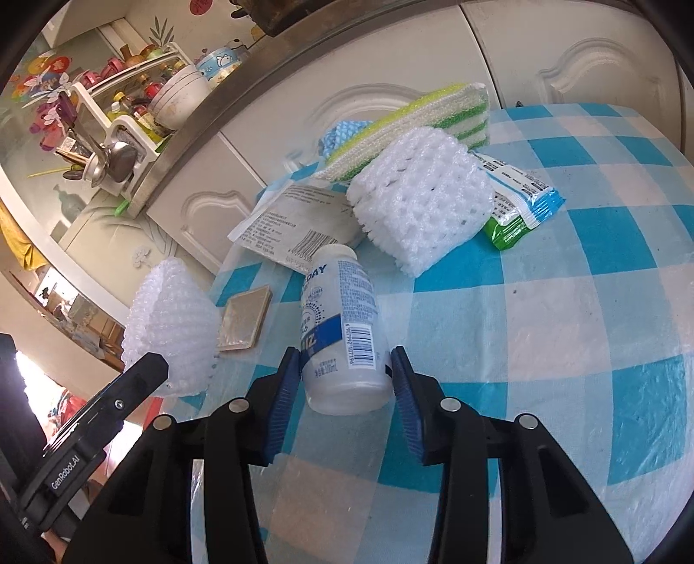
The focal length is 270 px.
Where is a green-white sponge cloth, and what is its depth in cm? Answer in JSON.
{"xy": [417, 117], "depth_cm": 13.4}
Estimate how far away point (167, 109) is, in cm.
32.2
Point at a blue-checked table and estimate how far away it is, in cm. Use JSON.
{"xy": [564, 330], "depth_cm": 10.0}
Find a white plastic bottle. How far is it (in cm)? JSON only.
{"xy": [343, 330], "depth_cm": 11.1}
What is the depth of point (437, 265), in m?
0.164
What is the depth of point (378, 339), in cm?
11.4
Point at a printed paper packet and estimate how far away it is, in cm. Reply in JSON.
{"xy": [299, 226], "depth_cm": 22.2}
